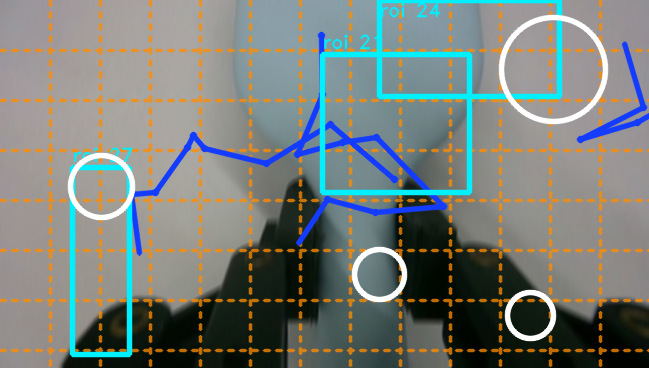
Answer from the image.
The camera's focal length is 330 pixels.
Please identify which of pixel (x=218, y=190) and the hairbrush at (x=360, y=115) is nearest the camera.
the hairbrush at (x=360, y=115)

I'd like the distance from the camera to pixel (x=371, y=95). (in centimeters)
7.0cm

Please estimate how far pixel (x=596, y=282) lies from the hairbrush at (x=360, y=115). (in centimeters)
10.5cm

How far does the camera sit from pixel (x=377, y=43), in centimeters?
6.9cm

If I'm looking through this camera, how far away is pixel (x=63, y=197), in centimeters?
12.4cm

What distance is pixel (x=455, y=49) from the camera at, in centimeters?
6.9cm

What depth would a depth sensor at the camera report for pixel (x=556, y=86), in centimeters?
13.0cm

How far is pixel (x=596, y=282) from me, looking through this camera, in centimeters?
11.2cm

